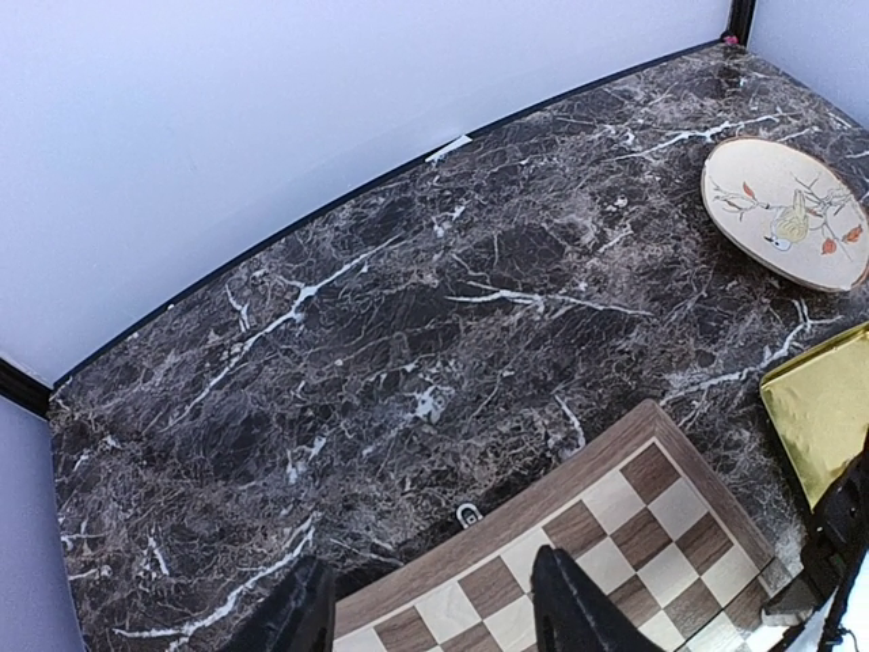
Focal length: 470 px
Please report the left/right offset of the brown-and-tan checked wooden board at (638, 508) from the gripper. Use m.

0.131 m to the right.

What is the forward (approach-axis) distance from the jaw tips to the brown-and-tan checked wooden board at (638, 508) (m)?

0.124 m.

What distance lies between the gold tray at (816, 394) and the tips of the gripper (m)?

0.358 m.

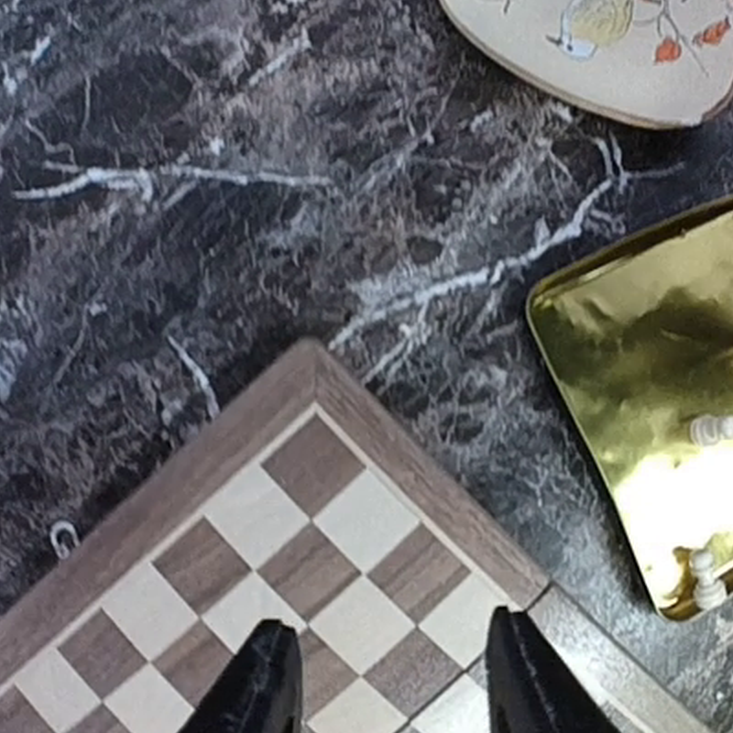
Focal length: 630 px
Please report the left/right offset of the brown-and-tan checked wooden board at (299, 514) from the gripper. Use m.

0.035 m to the left.

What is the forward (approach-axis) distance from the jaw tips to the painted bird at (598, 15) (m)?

0.308 m.

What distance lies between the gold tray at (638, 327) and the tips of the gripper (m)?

0.234 m.

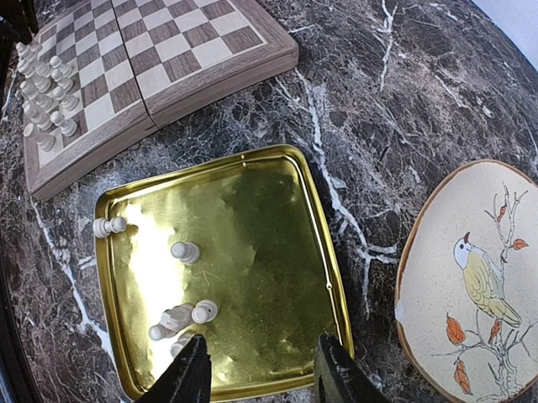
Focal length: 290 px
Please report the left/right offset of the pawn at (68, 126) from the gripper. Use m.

0.175 m to the left.

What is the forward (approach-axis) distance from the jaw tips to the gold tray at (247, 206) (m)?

0.130 m.

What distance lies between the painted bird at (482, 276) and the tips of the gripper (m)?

0.195 m.

